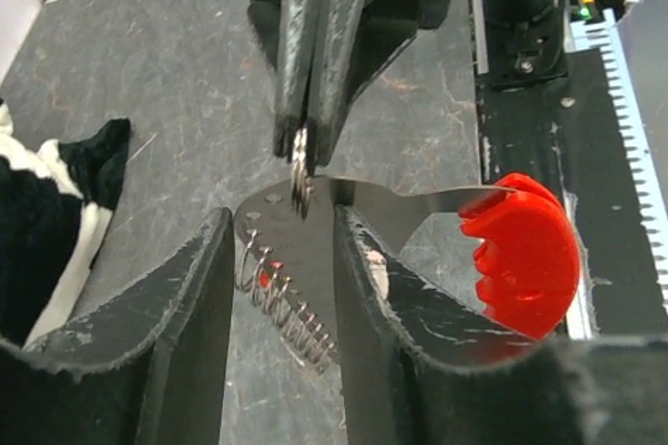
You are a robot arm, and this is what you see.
Operator: my fingertips and the small red-headed key at <530, 254>, less than 3 cm apart?
Robot: no
